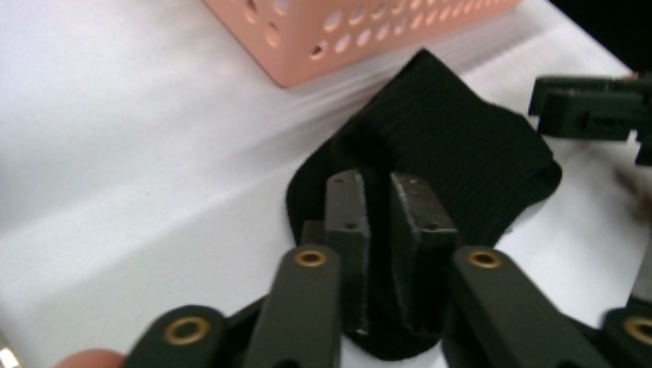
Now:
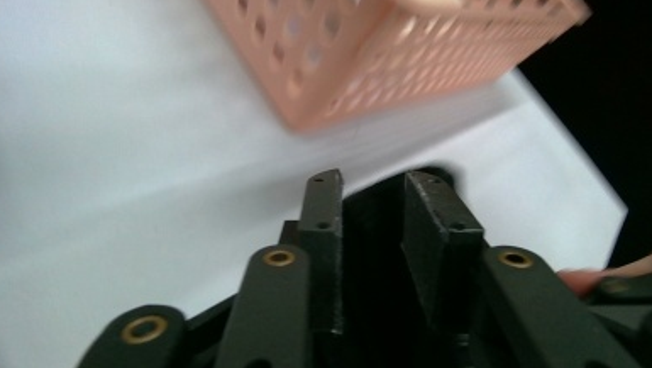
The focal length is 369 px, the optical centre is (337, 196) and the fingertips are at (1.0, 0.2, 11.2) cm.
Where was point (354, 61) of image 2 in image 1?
out of view
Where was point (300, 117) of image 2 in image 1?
[286, 70]
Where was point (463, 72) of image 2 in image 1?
out of view
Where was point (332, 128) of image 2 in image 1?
[325, 77]
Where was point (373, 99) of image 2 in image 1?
[364, 37]
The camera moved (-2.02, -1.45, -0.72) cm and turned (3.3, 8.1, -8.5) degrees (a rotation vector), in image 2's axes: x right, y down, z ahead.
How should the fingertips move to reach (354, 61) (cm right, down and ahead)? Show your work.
Same point in image 1: out of view, so can't triangulate
Depth by eye ~ 13.6 cm
Right of the camera = (x - centre x) * depth / focal length = (354 - 337) * 13.6 / 369 = 0.6 cm
Down from the camera = (y - centre y) * depth / focal length = (61 - 196) * 13.6 / 369 = -5.0 cm
From the fingertips = (right, down, depth) - fingertips = (0.6, -5.0, 13.6) - (1.0, 0.2, 11.2) = (-0.4, -5.2, 2.4) cm
Between the fingers? no
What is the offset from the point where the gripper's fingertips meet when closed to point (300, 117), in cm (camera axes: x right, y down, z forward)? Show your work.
Same point in image 1: (286, 70)
Lens distortion: small
Corrected for the turn = (286, 70) rotated by (-3.3, -8.1, 8.5) degrees = (251, 80)
Parallax in x = 251 - 300 = -49 px
Pixels from centre = 251 - 337 = -86 px
Depth = (focal length * move right - pixels from centre * move ahead) / parallax = (369 * (-2.02) - (-86) * (-0.72)) / (-49) = (-745.38 - 61.92) / (-49) = -807.3 / (-49) = 16.5 cm
Right of the camera = (x - centre x) * depth / focal length = (300 - 337) * 16.5 / 369 = -1.7 cm
Down from the camera = (y - centre y) * depth / focal length = (117 - 196) * 16.5 / 369 = -3.5 cm
From the fingertips = (right, down, depth) - fingertips = (-1.7, -3.5, 16.5) - (1.0, 0.2, 11.2) = (-2.7, -3.7, 5.3) cm
Between the fingers? no
